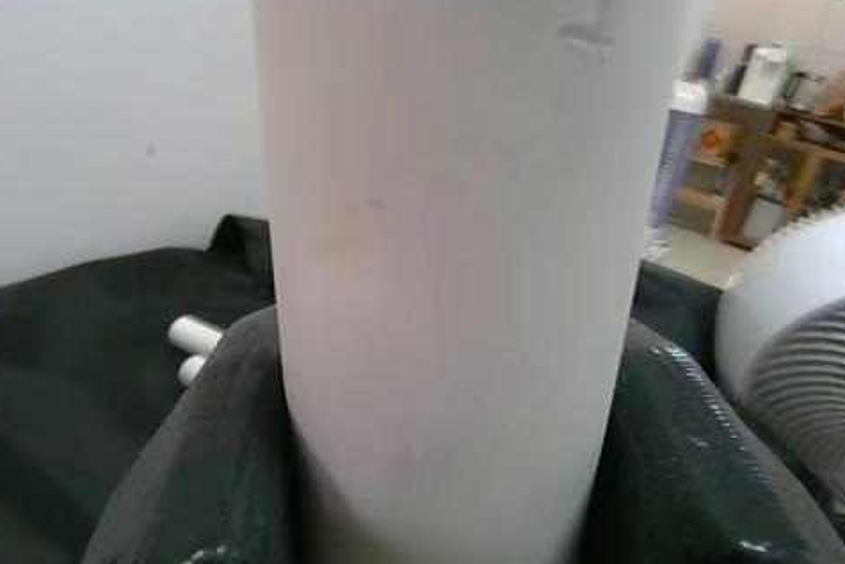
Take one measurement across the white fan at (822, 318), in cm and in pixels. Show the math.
Actual size ≈ 24.4 cm
Opposite edges: (822, 214), (822, 481)
Size in pixels = 481 - 214 = 267 px
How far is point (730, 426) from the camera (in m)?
0.06
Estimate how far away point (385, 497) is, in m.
0.07
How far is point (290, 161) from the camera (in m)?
0.06
